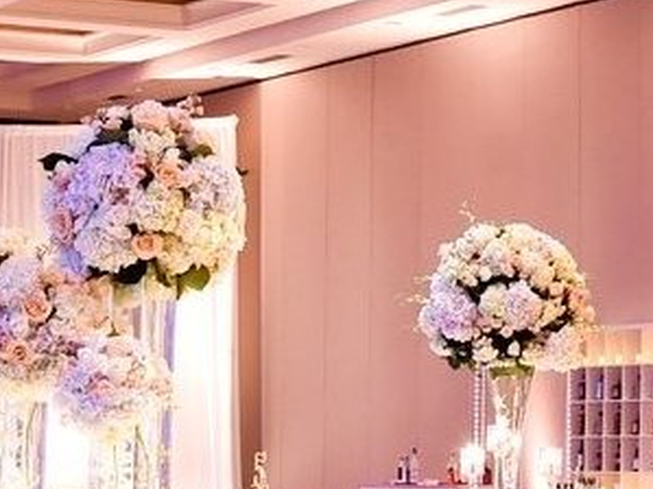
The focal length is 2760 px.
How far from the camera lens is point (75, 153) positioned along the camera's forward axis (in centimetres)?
616

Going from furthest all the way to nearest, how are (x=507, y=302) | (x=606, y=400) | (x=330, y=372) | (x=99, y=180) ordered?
(x=330, y=372), (x=606, y=400), (x=507, y=302), (x=99, y=180)

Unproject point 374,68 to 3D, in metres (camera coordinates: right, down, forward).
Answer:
(0.31, -1.13, 17.81)

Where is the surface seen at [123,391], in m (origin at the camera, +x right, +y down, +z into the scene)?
(-0.43, 0.31, 5.78)

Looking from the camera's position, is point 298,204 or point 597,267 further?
point 298,204

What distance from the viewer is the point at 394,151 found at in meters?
17.6

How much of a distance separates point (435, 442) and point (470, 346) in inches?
244

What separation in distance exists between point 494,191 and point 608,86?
4.23 ft

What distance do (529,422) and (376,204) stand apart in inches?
87.8

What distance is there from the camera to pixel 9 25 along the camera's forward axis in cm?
1756

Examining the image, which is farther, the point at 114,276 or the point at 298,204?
the point at 298,204

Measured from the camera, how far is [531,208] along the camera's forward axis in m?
16.3

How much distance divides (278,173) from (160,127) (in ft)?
41.8

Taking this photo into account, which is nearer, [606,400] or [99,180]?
[99,180]

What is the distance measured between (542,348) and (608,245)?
16.4ft

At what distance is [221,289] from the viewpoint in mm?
18555

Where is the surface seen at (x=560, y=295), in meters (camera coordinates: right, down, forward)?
(0.89, 0.20, 10.64)

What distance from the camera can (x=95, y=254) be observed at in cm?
595

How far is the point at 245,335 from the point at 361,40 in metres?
3.01

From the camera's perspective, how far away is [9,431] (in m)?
6.07

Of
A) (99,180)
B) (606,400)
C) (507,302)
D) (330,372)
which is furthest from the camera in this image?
(330,372)

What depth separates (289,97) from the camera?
1871 cm

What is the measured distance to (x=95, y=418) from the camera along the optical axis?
5783mm
